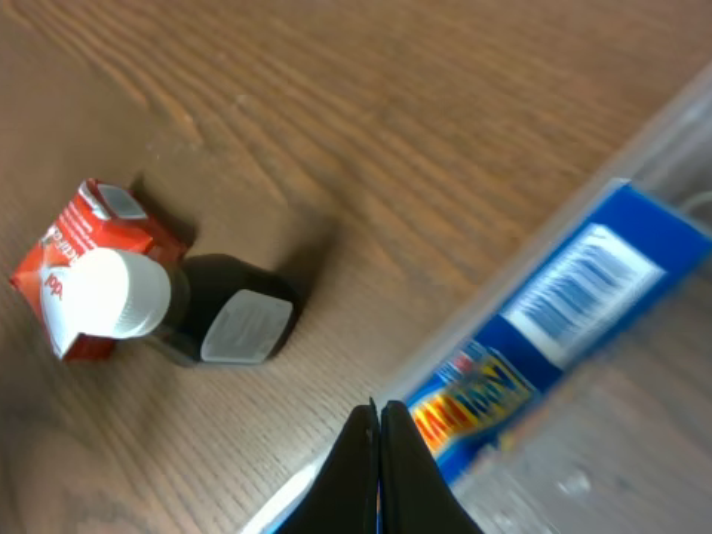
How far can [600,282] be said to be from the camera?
4.54 inches

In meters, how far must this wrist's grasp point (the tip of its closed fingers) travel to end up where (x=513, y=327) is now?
0.05

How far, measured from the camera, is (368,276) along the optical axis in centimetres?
25.0

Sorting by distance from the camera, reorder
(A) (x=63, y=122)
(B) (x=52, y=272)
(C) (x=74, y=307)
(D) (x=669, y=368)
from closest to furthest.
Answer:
1. (C) (x=74, y=307)
2. (D) (x=669, y=368)
3. (B) (x=52, y=272)
4. (A) (x=63, y=122)

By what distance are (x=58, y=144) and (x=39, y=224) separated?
0.06 meters

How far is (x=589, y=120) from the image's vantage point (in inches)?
8.90

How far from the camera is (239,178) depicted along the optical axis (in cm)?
29.2

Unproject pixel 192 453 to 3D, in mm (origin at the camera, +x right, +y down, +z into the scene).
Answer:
(-88, 101, 264)

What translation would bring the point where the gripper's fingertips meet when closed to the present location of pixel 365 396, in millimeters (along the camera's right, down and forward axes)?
(1, 29, 142)

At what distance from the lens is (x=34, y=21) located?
1.310 ft

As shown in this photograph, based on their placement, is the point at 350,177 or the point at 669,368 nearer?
the point at 669,368

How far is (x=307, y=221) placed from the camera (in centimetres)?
26.9

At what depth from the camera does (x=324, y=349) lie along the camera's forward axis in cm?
25.0

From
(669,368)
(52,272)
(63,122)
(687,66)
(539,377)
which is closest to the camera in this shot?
(539,377)

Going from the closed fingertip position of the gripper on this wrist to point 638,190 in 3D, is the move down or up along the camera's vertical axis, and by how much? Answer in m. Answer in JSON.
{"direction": "up", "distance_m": 0.054}

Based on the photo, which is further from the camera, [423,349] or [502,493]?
[423,349]

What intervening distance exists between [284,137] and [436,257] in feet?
0.39

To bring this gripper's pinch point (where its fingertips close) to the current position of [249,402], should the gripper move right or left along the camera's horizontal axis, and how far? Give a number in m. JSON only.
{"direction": "left", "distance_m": 0.060}

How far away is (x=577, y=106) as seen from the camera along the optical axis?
229 mm

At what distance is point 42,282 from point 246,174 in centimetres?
13.2

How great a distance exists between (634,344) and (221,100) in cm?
27.2

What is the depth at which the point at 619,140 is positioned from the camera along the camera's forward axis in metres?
0.22

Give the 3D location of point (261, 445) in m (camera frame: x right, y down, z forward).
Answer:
(-0.048, 0.092, 0.251)

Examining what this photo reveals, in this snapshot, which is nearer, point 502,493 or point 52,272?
point 502,493

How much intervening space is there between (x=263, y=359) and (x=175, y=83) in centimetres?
19.9

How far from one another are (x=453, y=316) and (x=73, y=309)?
156mm

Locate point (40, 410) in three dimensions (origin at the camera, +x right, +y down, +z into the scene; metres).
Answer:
(-0.197, 0.090, 0.308)
